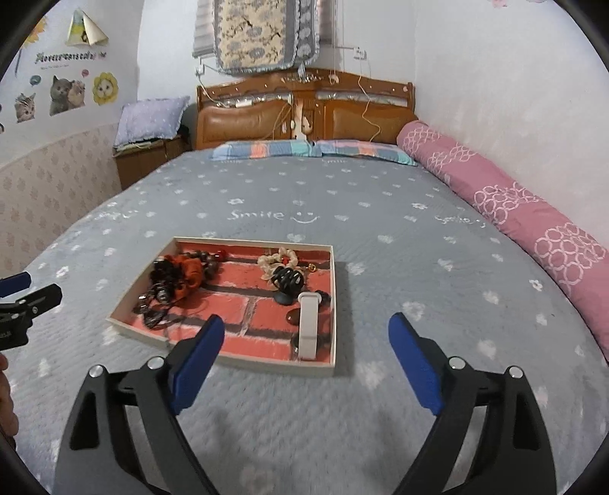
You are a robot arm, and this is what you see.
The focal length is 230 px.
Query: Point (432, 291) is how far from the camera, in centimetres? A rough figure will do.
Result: 37 cm
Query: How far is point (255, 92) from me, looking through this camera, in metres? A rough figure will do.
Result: 1.55 m
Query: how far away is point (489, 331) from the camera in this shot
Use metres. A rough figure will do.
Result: 0.28 m
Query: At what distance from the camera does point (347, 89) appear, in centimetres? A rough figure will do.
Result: 152 cm
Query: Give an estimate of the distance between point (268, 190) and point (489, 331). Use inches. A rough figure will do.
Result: 30 in
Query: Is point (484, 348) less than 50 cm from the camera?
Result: yep
